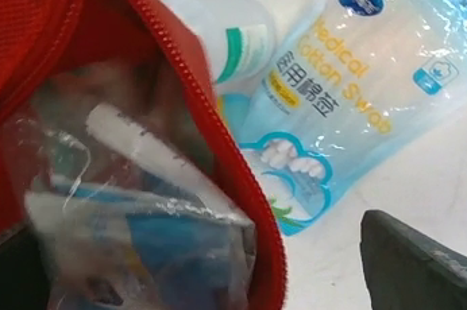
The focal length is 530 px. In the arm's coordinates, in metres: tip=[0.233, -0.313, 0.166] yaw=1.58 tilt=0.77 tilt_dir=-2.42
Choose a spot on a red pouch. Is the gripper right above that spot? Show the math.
Red pouch: pixel (0, 6)
Going straight down, the gripper lands at: (359, 116)
Error right in the image ≈ -0.009 m
Error up in the image ≈ 0.061 m
Image right, in the arm's axes = (cos(yaw), sin(yaw)) = (cos(1.58), sin(1.58)) = (-0.009, 1.000)
Image up, in the arm's axes = (-sin(yaw), cos(yaw)) = (-1.000, -0.009)
Move = error right * image right + error up * image up = -0.009 * (-0.009, 1.000) + 0.061 * (-1.000, -0.009) = (-0.061, -0.010) m
Goal = tip + move = (0.233, -0.313) + (-0.061, -0.010) = (0.172, -0.323) m
Length of the move = sqrt((-0.061)^2 + (-0.010)^2) = 0.062 m
Lined up (within 0.02 m)? 0.062 >= 0.02, so no
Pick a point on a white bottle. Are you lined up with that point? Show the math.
White bottle: pixel (235, 28)
Going straight down, the gripper lands at: (359, 116)
Error right in the image ≈ -0.054 m
Error up in the image ≈ 0.042 m
Image right, in the arm's axes = (cos(yaw), sin(yaw)) = (cos(1.58), sin(1.58)) = (-0.009, 1.000)
Image up, in the arm's axes = (-sin(yaw), cos(yaw)) = (-1.000, -0.009)
Move = error right * image right + error up * image up = -0.054 * (-0.009, 1.000) + 0.042 * (-1.000, -0.009) = (-0.042, -0.054) m
Goal = tip + move = (0.233, -0.313) + (-0.042, -0.054) = (0.191, -0.367) m
Length of the move = sqrt((-0.042)^2 + (-0.054)^2) = 0.068 m
Lined up (within 0.02 m)? 0.068 >= 0.02, so no
